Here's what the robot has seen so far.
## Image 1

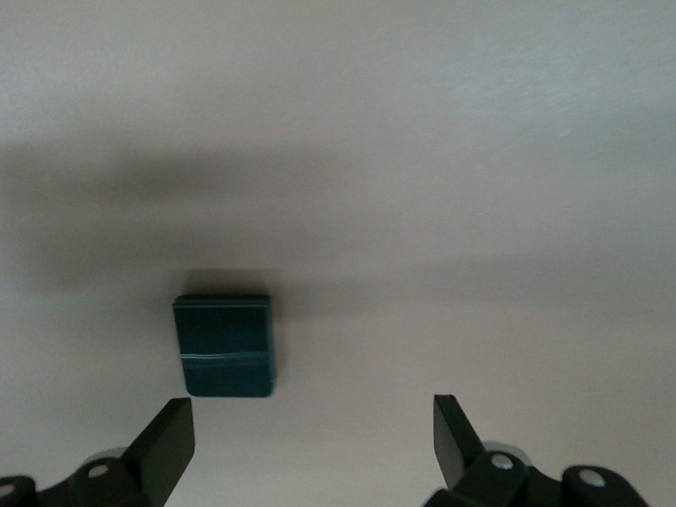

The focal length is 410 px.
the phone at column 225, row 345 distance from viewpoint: 30.4 cm
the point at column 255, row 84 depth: 26.7 cm
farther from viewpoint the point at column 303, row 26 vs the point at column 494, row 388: the point at column 494, row 388
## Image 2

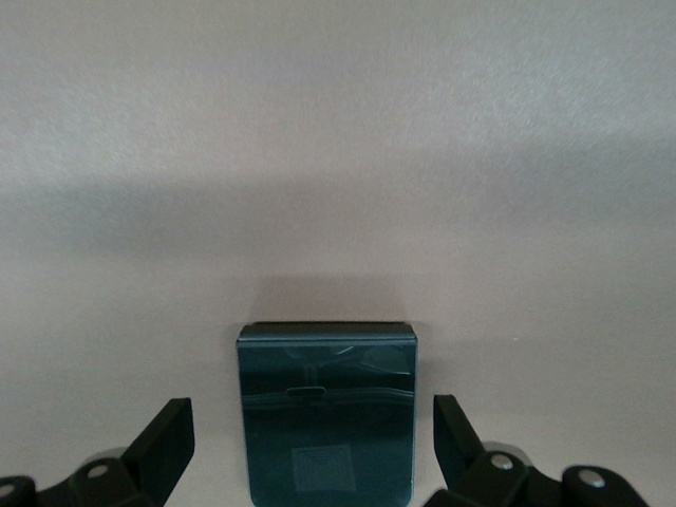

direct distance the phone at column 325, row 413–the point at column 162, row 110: 13.2 cm
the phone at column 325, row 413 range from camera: 15.7 cm
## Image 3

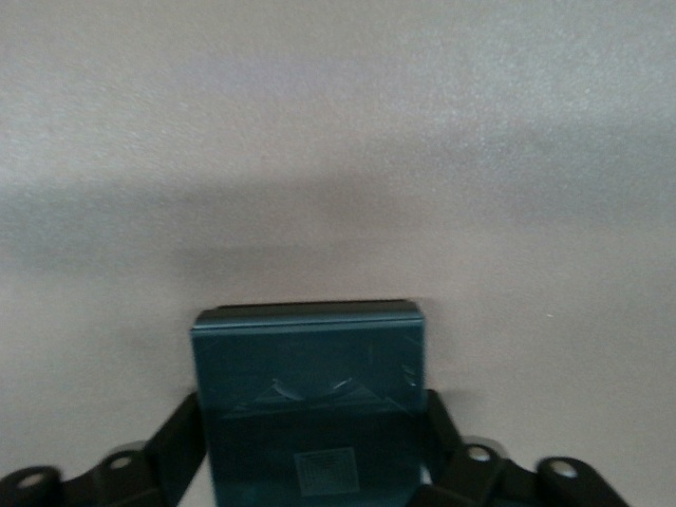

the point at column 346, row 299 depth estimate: 13.5 cm
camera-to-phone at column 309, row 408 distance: 12.8 cm
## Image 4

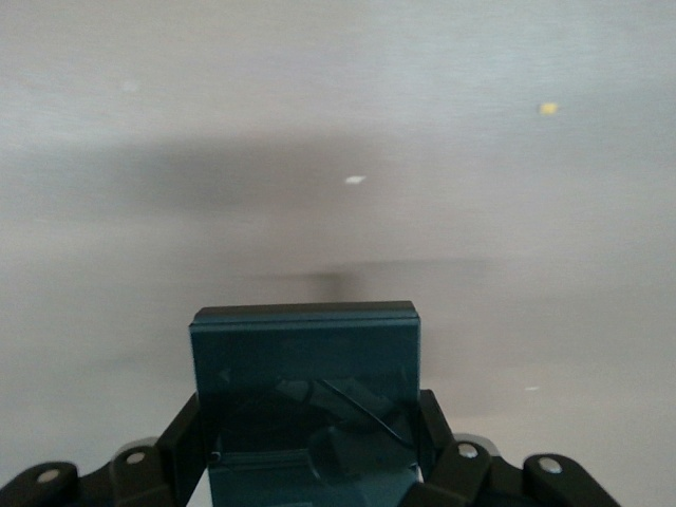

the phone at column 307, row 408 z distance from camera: 12.5 cm
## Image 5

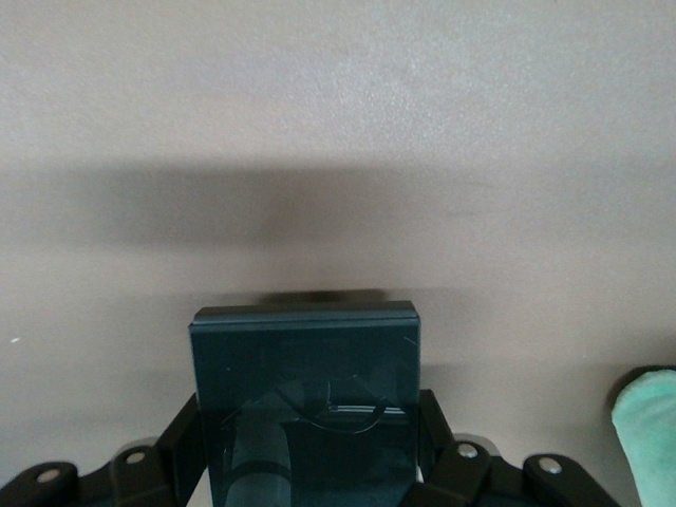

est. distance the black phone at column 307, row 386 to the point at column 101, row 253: 8.9 cm
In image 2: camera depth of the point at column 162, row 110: 15.5 cm
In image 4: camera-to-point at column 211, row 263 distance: 18.5 cm
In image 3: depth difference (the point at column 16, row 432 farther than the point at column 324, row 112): 2.4 cm
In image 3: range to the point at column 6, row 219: 12.9 cm
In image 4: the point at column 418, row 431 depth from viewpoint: 13.7 cm
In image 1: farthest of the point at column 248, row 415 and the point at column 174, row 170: the point at column 248, row 415
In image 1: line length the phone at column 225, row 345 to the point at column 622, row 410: 32.2 cm
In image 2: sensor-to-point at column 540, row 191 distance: 15.9 cm
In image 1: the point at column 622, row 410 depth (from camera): 33.0 cm
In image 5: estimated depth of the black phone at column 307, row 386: 12.4 cm
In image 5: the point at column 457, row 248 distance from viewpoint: 14.7 cm
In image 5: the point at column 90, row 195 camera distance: 14.1 cm
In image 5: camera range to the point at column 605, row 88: 13.3 cm
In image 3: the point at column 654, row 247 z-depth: 13.2 cm
